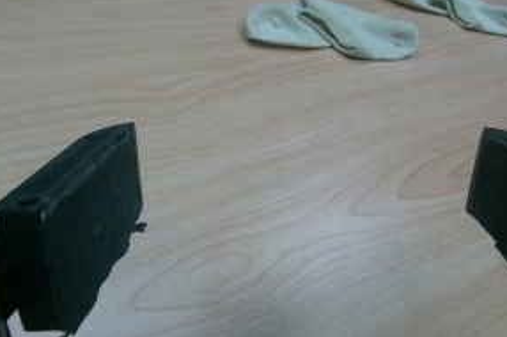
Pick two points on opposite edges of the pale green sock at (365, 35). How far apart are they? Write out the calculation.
Actual size ~ 9.7 cm
Opposite edges: (298, 17), (414, 49)
Apparent size = sqrt((414 - 298)**2 + (49 - 17)**2) = 120 px
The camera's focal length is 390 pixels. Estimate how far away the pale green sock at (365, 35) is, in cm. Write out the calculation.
Distance from the camera = focal length * actual size / apparent size = 390 * 9.7 / 120 = 31.5 cm
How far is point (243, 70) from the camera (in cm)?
25.7
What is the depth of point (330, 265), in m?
0.152
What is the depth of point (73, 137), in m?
0.187
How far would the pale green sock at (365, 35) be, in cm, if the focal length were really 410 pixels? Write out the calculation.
Distance from the camera = focal length * actual size / apparent size = 410 * 9.7 / 120 = 33.1 cm
